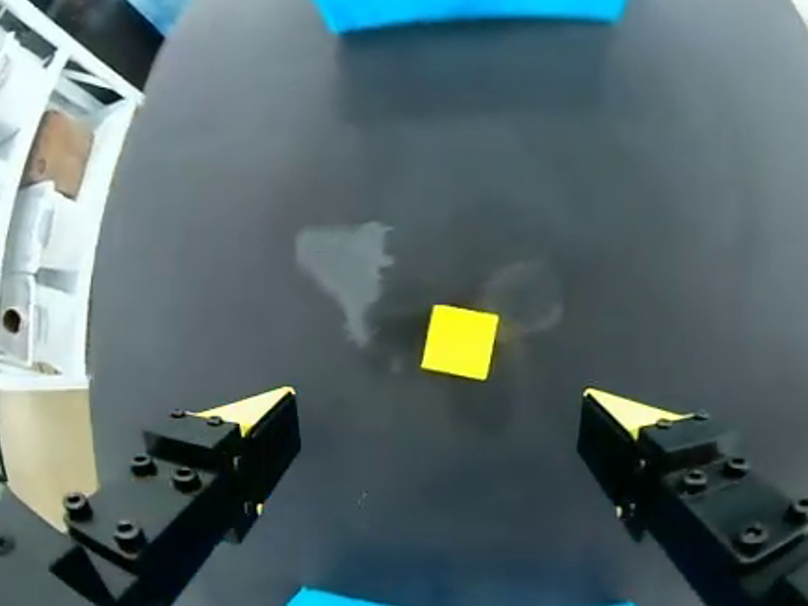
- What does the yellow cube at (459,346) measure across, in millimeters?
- 30 millimeters
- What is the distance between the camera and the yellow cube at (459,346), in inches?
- 6.9 inches
